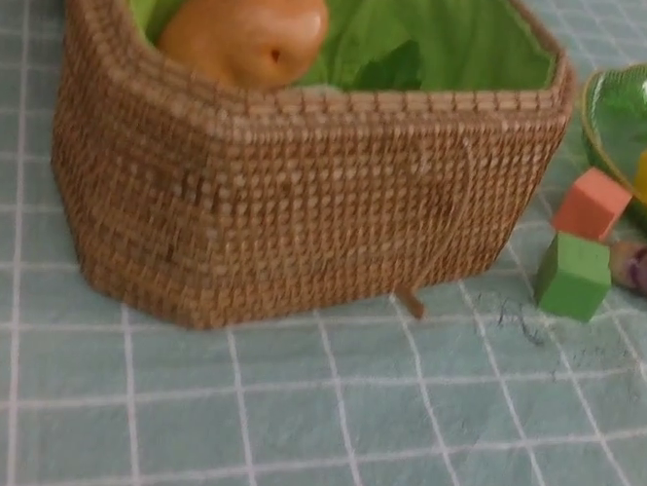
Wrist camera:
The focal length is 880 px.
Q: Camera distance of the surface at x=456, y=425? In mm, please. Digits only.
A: 443
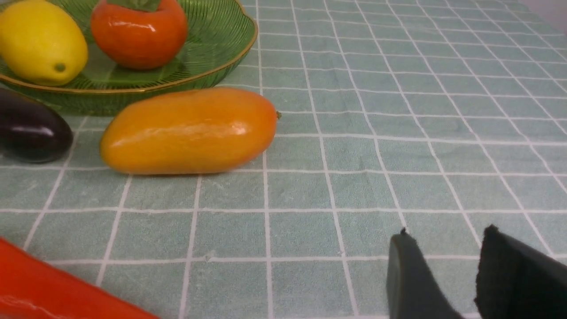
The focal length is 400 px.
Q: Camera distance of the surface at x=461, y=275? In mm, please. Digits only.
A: 251
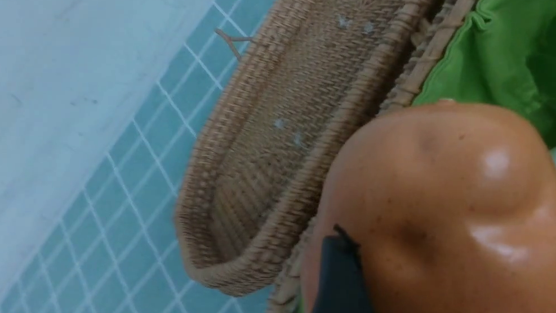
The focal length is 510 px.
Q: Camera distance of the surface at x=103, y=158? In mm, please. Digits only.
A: 486
